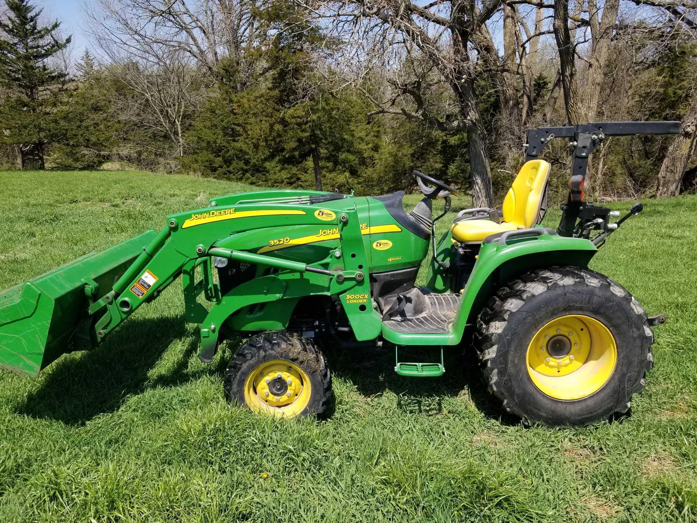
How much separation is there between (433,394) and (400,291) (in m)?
0.78

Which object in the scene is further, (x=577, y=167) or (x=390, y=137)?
(x=390, y=137)

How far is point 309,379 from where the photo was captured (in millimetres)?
2875

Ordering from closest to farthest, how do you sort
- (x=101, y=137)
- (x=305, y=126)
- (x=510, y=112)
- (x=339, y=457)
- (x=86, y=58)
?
(x=339, y=457) → (x=510, y=112) → (x=305, y=126) → (x=101, y=137) → (x=86, y=58)

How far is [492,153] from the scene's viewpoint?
17500 mm

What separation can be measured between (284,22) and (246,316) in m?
9.19

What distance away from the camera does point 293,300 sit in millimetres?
3139

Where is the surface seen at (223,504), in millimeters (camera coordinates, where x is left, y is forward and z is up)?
(611, 2207, -1186)

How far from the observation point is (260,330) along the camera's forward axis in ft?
10.5

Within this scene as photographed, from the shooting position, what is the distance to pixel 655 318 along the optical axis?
2.91 m

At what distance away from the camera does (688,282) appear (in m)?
5.11

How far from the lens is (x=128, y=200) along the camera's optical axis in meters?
11.9

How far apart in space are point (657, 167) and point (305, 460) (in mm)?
18921

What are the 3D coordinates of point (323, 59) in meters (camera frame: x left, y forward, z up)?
(0.50, 9.16, 4.10)

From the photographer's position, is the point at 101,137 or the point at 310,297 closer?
the point at 310,297

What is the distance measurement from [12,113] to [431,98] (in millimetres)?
19854

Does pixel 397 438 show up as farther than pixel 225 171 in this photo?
No

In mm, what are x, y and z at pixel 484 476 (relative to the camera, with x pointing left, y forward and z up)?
(-690, 2301, -1091)

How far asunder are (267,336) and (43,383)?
6.17 ft

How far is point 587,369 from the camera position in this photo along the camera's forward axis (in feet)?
9.53

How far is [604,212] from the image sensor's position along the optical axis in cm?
329

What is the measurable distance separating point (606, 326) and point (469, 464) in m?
1.21

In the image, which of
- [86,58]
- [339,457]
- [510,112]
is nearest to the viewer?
[339,457]
